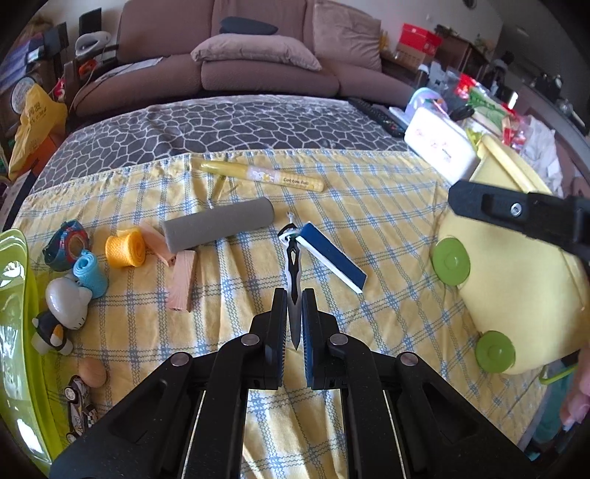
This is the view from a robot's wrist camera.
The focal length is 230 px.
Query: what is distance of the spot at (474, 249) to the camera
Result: 6.7 in
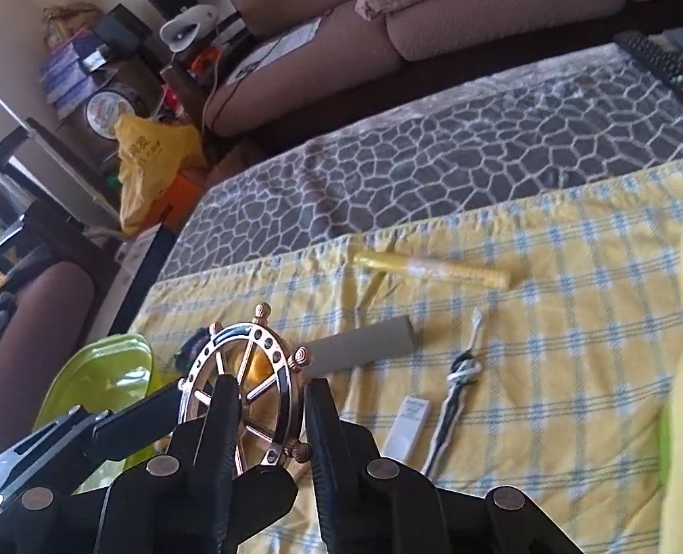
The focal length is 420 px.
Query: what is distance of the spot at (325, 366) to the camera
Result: 12.4 in
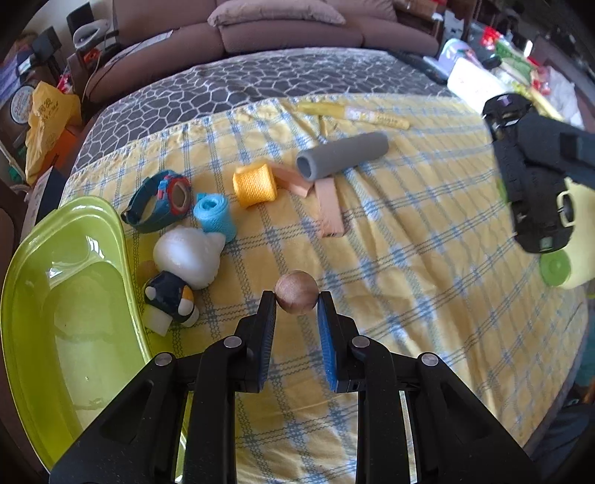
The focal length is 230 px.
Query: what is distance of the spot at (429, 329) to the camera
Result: 5.5 in
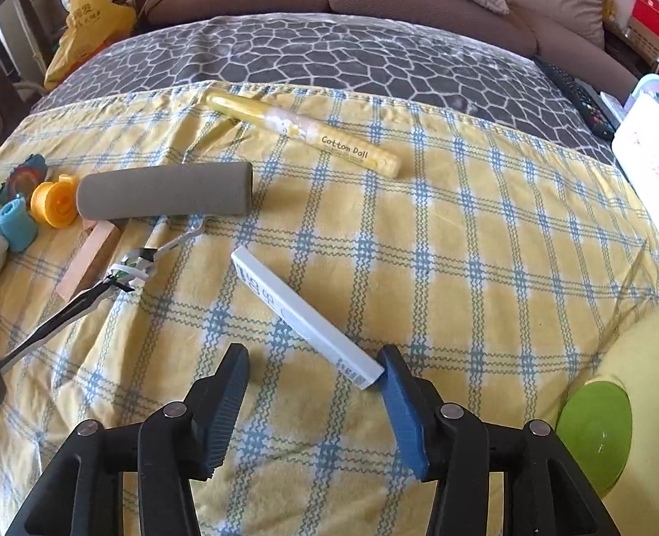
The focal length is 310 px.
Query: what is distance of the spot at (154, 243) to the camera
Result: 5.6 in
